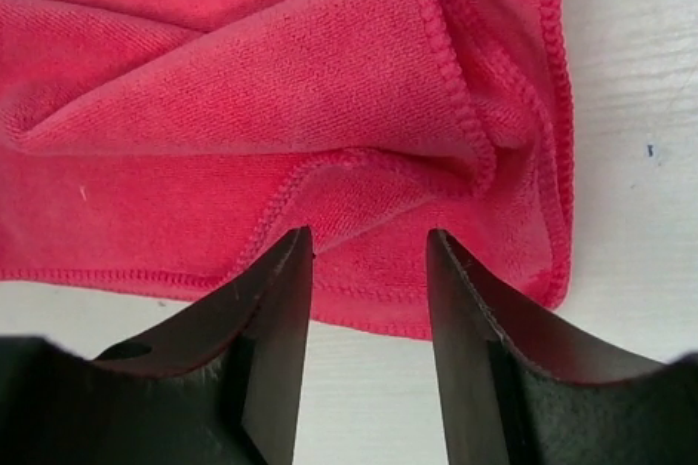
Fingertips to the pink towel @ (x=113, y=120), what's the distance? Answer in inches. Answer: 3.6 inches
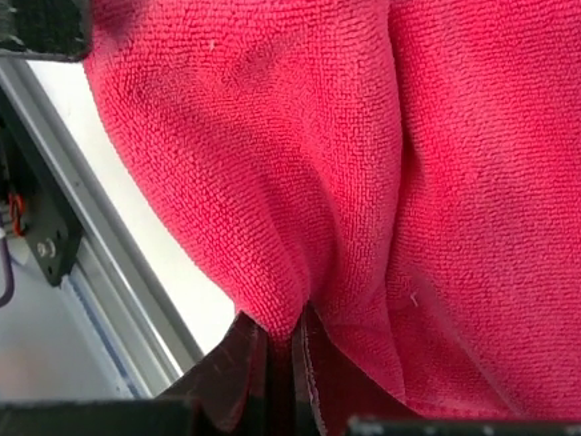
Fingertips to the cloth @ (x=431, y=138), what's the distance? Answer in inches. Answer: 2.4 inches
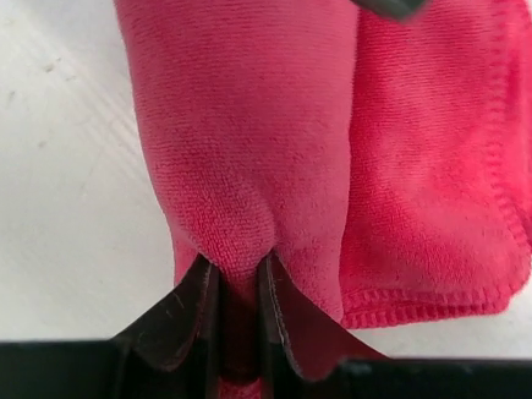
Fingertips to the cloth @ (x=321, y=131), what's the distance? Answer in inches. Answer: 1.9 inches
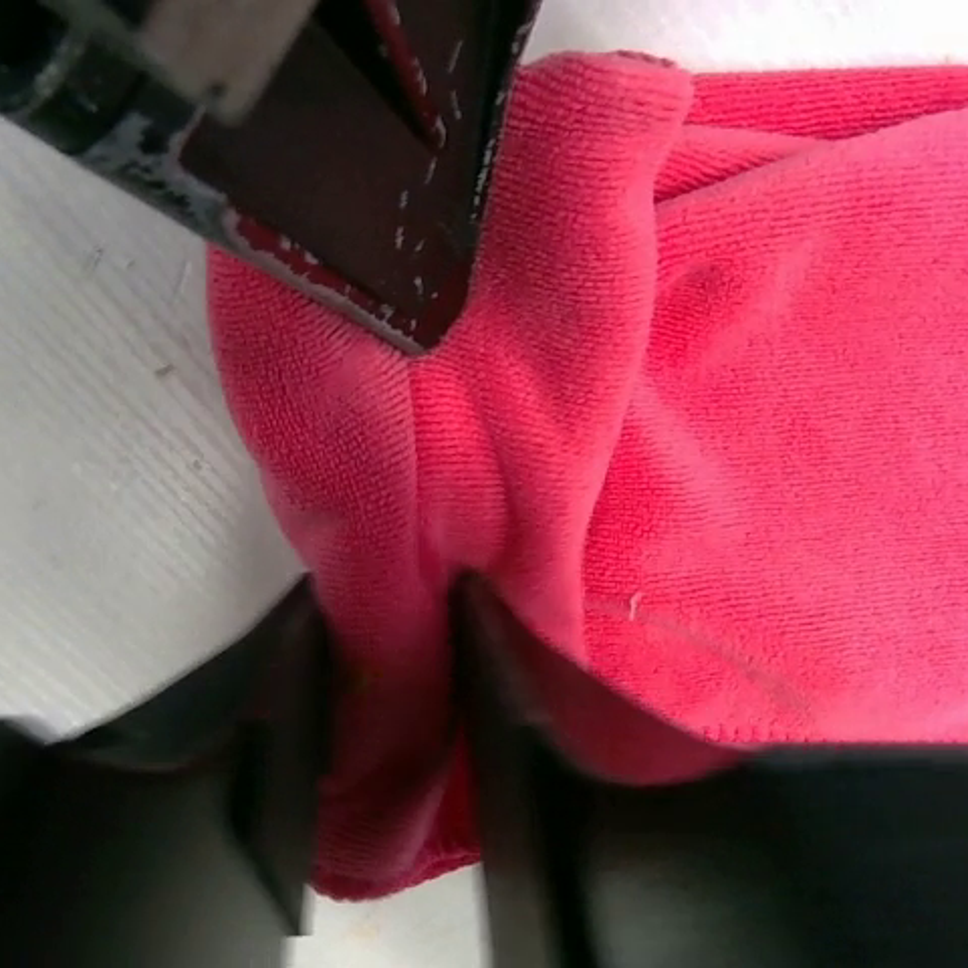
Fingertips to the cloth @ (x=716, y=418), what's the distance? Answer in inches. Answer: 3.0 inches
